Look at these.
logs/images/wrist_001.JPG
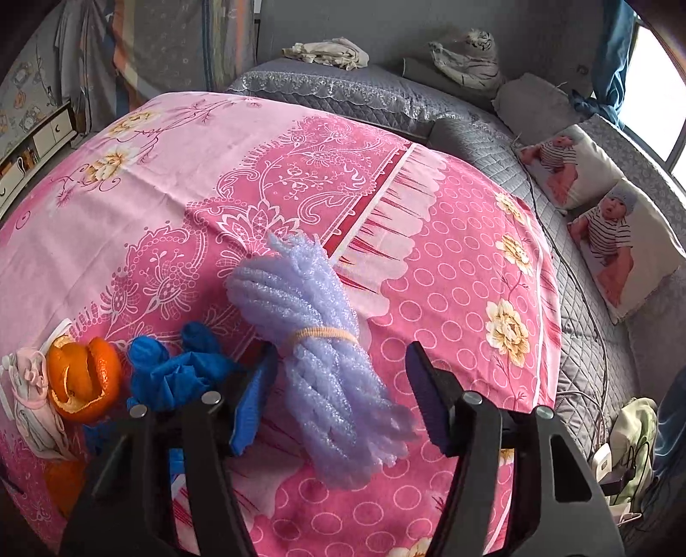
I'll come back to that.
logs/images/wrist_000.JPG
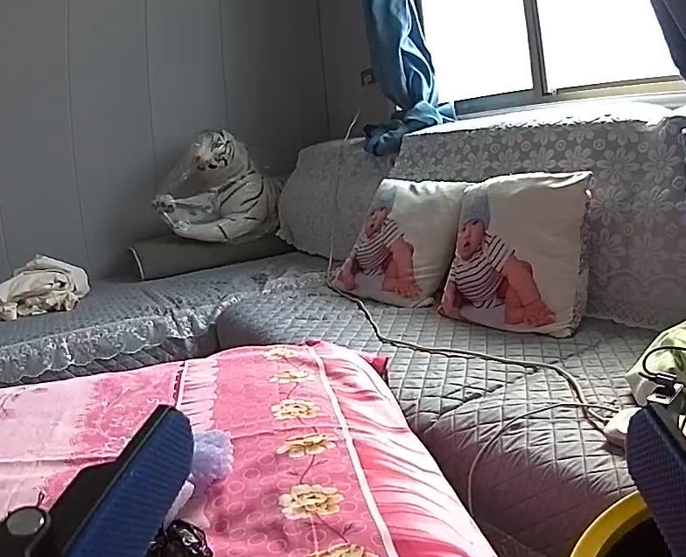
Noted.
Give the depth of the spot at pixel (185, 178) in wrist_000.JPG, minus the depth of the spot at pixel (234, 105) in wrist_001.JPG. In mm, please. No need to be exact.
1942
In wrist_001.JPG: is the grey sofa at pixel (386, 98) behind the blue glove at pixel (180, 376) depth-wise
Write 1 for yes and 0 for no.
1
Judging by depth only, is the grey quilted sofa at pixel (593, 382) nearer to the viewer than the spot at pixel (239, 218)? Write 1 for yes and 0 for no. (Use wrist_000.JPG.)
1
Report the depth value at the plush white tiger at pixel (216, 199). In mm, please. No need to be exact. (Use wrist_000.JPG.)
2354
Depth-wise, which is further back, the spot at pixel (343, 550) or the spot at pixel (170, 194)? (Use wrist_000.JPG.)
spot at pixel (170, 194)
